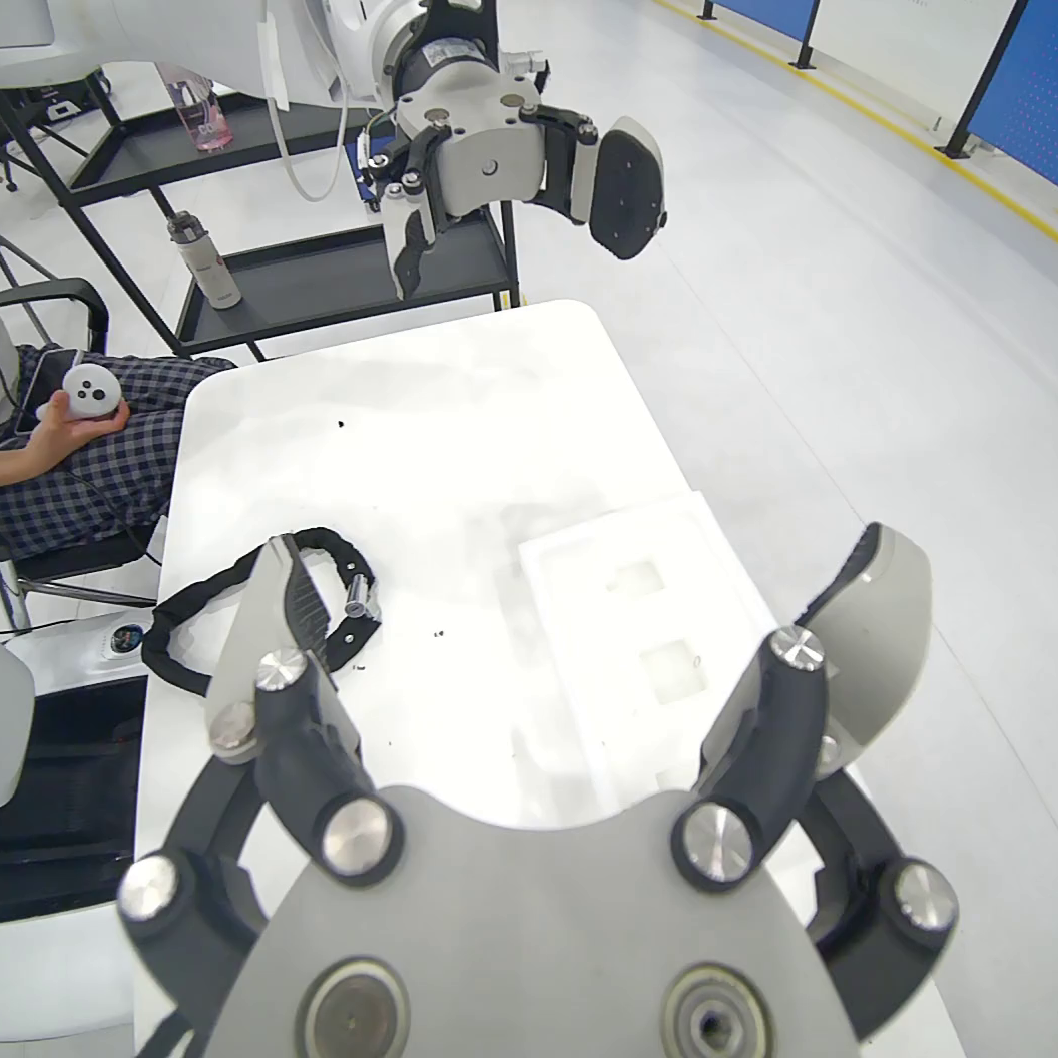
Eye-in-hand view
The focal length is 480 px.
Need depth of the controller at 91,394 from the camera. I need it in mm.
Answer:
623 mm
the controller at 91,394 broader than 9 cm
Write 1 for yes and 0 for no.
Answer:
0
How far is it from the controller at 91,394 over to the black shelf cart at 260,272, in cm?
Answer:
62.4 cm
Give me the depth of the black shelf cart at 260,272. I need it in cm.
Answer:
109.4 cm
